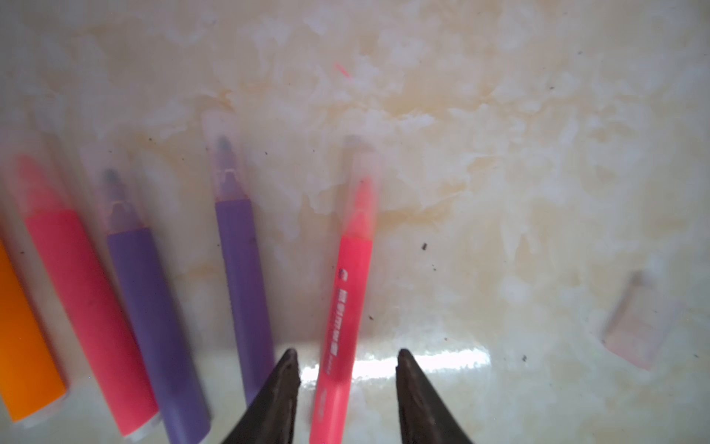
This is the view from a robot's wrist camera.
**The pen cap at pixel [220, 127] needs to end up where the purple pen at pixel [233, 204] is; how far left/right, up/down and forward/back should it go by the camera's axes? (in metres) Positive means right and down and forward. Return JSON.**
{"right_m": 0.009, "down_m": 0.034, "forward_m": -0.008}

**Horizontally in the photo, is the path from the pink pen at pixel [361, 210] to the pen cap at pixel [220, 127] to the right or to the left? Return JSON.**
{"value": "left"}

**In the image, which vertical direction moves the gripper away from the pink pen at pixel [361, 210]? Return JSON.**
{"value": "down"}

